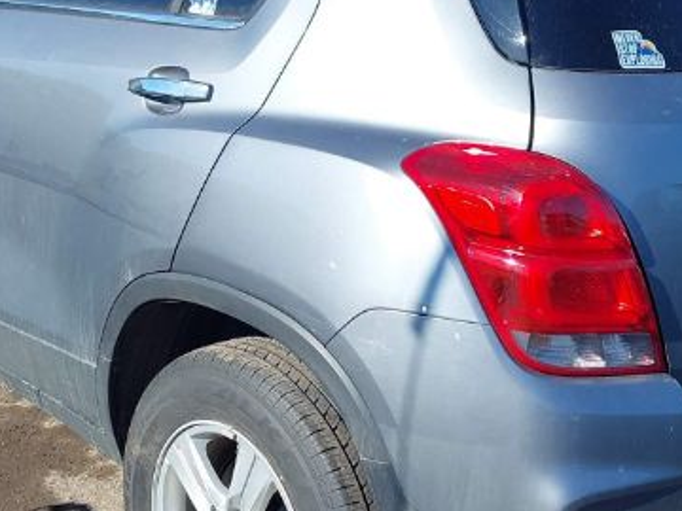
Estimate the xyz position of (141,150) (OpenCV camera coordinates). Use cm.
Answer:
(-45, -24, 281)

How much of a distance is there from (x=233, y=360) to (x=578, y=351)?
74 centimetres

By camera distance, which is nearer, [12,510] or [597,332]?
[597,332]

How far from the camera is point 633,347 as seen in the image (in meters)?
2.31

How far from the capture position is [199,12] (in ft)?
9.47

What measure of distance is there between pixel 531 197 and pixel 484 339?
0.87 ft

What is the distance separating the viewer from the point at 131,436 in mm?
2944

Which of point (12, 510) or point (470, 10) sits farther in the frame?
point (12, 510)

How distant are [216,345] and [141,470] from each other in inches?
16.7

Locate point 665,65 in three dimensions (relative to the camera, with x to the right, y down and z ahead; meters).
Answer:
(0.63, -0.37, 2.45)

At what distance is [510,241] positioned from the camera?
7.35 ft

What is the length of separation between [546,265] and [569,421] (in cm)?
27

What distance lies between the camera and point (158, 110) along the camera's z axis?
9.19 feet

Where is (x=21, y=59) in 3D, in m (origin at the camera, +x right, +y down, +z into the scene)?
(-0.82, -0.50, 3.18)

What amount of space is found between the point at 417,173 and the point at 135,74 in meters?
0.88

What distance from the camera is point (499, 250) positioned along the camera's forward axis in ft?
7.36

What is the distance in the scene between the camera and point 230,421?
8.64ft

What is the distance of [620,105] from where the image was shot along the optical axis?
233 cm

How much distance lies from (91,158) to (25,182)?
11.8 inches

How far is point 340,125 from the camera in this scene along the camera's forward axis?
246cm
